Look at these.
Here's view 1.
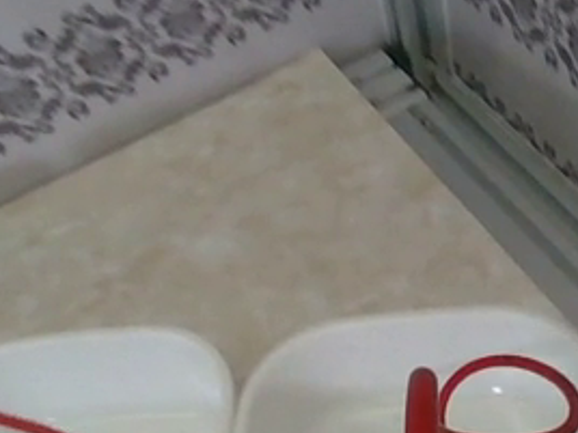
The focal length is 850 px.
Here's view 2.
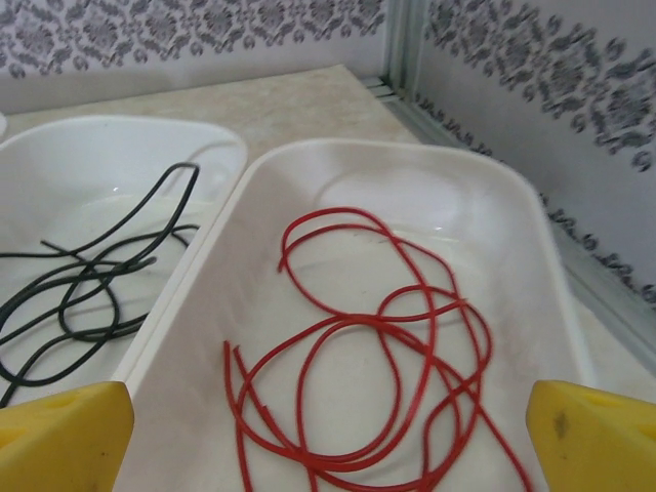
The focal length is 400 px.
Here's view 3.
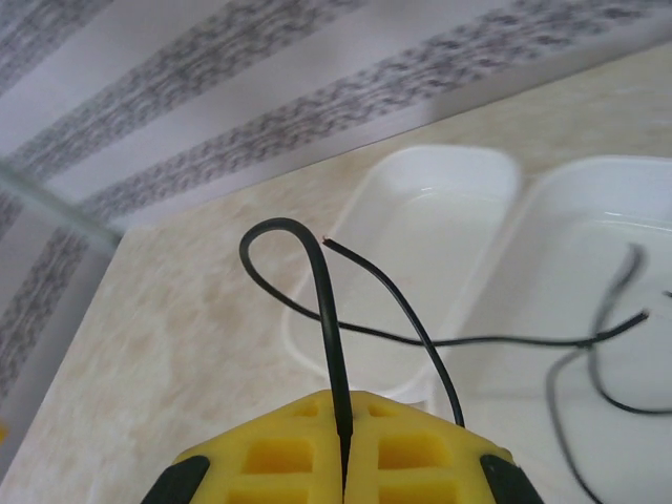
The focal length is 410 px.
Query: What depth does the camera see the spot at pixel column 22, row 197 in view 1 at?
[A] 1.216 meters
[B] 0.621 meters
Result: B
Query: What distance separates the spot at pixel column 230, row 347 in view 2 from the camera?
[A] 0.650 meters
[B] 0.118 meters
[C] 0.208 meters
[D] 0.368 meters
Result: C
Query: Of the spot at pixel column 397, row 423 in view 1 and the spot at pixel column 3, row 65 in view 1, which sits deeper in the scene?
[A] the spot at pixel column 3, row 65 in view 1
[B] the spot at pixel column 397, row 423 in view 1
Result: A
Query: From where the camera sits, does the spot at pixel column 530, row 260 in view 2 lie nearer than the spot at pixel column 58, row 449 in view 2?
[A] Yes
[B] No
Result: B
